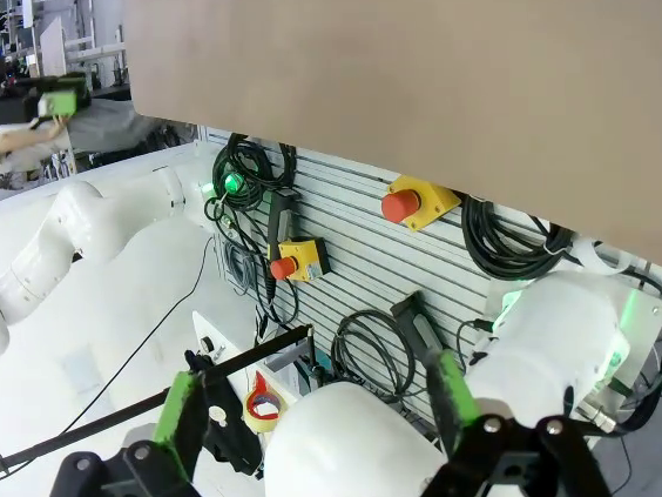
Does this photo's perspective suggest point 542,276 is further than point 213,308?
No

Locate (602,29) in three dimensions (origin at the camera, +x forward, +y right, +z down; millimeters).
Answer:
(246, 208, -167)

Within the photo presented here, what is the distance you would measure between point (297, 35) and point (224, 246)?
0.74 m

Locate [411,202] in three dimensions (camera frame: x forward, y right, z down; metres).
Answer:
(0.530, 0.102, -0.058)

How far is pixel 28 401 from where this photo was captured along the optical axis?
1656 mm

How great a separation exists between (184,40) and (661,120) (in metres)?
0.72

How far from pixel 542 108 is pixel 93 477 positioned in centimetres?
37.0

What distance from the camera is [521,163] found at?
0.34 metres

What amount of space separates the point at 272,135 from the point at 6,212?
60.37 inches

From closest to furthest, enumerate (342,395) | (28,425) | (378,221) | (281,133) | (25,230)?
(342,395) < (281,133) < (378,221) < (25,230) < (28,425)

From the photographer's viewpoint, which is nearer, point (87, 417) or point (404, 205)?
point (404, 205)

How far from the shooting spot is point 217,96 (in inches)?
25.85

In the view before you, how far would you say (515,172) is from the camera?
0.35 metres

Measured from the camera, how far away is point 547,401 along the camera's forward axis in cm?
32.9

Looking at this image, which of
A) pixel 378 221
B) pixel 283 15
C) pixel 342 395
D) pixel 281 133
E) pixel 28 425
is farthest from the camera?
pixel 28 425

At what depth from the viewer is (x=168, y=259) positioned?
2.06 metres

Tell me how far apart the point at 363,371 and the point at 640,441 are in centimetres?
126.3

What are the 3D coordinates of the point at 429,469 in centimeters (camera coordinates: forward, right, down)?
(26.0, 6.8, 15.2)

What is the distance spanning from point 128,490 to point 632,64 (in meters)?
0.38

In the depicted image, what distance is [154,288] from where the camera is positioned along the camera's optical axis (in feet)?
6.72

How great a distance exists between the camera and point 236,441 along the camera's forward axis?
116.8 cm

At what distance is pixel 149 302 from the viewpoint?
2057mm

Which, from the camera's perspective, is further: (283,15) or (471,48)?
(283,15)
